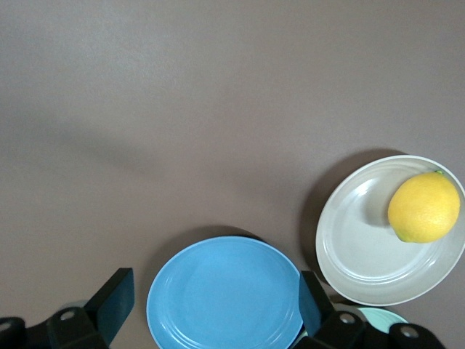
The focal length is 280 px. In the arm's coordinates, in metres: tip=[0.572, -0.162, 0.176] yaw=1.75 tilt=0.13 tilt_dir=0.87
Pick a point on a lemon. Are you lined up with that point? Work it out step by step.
Lemon: pixel (423, 207)
Where the gripper would land: (213, 201)
Offset right in the picture ≈ 0.227 m
Offset up in the picture ≈ -0.002 m
Picture right, in the arm's axes = (cos(yaw), sin(yaw)) = (cos(1.75), sin(1.75)) = (-0.178, 0.984)
Picture up, in the arm's axes = (-sin(yaw), cos(yaw)) = (-0.984, -0.178)
Move = offset right × picture right + offset up × picture up = 0.227 × (-0.178, 0.984) + (-0.002) × (-0.984, -0.178) = (-0.038, 0.224) m
New position = tip + move = (0.572, -0.162) + (-0.038, 0.224) = (0.534, 0.062) m
Distance to move = √((-0.038)² + 0.224²) = 0.227 m
Lined up (within 0.02 m)? 0.227 ≥ 0.02, so no
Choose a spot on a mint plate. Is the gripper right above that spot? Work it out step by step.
Mint plate: pixel (382, 317)
Where the gripper would land: (213, 201)
Offset right in the picture ≈ 0.222 m
Offset up in the picture ≈ -0.168 m
Picture right, in the arm's axes = (cos(yaw), sin(yaw)) = (cos(1.75), sin(1.75)) = (-0.178, 0.984)
Picture up, in the arm's axes = (-sin(yaw), cos(yaw)) = (-0.984, -0.178)
Move = offset right × picture right + offset up × picture up = 0.222 × (-0.178, 0.984) + (-0.168) × (-0.984, -0.178) = (0.126, 0.248) m
New position = tip + move = (0.572, -0.162) + (0.126, 0.248) = (0.698, 0.086) m
Distance to move = √(0.126² + 0.248²) = 0.278 m
Lined up (within 0.02 m)? 0.278 ≥ 0.02, so no
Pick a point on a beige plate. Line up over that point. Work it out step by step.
Beige plate: pixel (356, 246)
Where the gripper would land: (213, 201)
Offset right in the picture ≈ 0.182 m
Offset up in the picture ≈ -0.068 m
Picture right, in the arm's axes = (cos(yaw), sin(yaw)) = (cos(1.75), sin(1.75)) = (-0.178, 0.984)
Picture up, in the arm's axes = (-sin(yaw), cos(yaw)) = (-0.984, -0.178)
Move = offset right × picture right + offset up × picture up = 0.182 × (-0.178, 0.984) + (-0.068) × (-0.984, -0.178) = (0.035, 0.191) m
New position = tip + move = (0.572, -0.162) + (0.035, 0.191) = (0.607, 0.029) m
Distance to move = √(0.035² + 0.191²) = 0.194 m
Lined up to begin with (within 0.02 m)? 0.194 ≥ 0.02, so no
